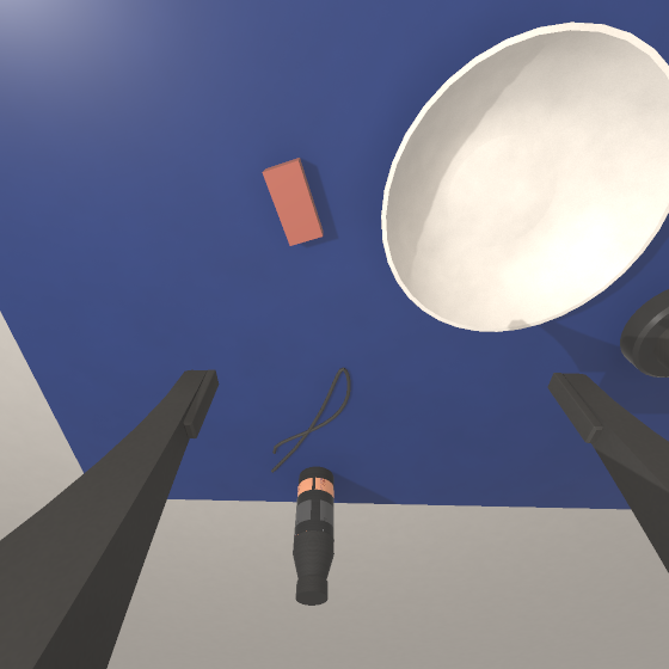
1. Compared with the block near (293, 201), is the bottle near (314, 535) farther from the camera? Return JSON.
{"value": true}
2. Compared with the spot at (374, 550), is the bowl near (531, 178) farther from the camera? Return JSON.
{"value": false}
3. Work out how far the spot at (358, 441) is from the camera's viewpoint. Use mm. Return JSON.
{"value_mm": 414}
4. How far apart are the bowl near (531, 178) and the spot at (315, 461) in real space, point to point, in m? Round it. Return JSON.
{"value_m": 0.35}
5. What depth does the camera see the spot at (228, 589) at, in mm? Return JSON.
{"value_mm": 2189}
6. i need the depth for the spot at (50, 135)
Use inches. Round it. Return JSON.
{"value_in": 10}
